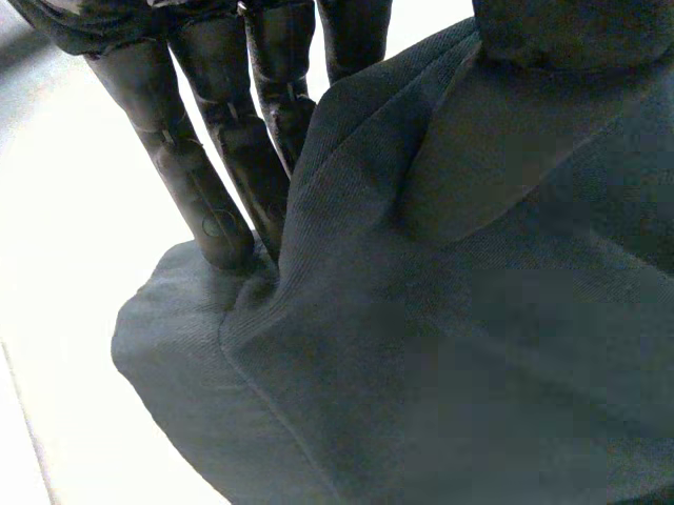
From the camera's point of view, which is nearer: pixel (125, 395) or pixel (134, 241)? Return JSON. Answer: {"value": "pixel (125, 395)"}
